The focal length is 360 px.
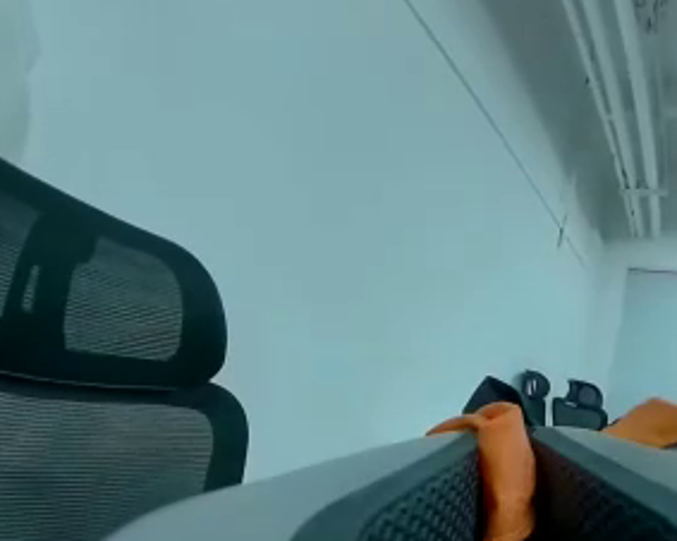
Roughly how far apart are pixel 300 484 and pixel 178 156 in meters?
0.825

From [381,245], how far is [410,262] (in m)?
0.150

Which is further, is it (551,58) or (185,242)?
(551,58)

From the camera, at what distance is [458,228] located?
1.409 metres

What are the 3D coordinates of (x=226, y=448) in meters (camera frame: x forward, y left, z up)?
(0.507, 0.166, -0.238)

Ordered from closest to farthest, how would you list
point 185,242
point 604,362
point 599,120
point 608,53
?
point 185,242 < point 608,53 < point 599,120 < point 604,362

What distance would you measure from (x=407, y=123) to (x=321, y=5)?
458mm

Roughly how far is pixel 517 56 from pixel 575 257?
1588mm

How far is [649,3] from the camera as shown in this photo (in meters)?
1.412

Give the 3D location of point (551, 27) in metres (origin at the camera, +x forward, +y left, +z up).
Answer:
(1.830, -1.257, 1.667)

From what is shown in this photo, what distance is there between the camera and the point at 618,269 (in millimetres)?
2842

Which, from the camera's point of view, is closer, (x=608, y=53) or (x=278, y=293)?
(x=278, y=293)

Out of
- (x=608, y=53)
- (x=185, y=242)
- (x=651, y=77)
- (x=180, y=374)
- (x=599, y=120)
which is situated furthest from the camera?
(x=599, y=120)

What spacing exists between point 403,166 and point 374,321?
0.518m

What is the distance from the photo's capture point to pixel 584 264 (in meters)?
2.487

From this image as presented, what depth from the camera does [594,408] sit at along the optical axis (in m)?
1.827

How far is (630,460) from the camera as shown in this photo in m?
0.062

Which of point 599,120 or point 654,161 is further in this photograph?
point 599,120

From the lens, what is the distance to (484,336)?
1.589 meters

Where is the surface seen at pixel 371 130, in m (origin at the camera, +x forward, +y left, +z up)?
(1.092, -0.083, 0.426)

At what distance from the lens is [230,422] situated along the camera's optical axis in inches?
20.38

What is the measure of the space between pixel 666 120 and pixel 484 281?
2730 millimetres

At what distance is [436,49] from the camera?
121.8cm
